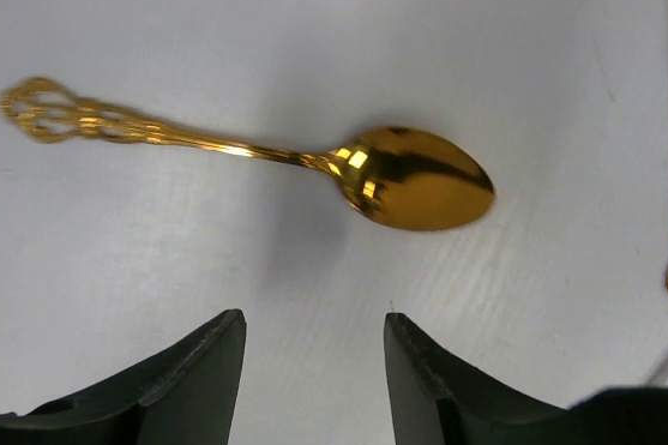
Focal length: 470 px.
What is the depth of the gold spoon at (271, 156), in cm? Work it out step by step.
True span ≈ 16.1 cm
Edges: (1, 111), (493, 193)
Apparent span = sqrt((493 - 1)^2 + (193 - 111)^2) = 499 px
Depth = focal length * true span / apparent span = 470 * 16.1 / 499 = 15.2 cm
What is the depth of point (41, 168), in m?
0.158
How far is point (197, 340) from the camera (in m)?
0.114
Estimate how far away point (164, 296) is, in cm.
18.0
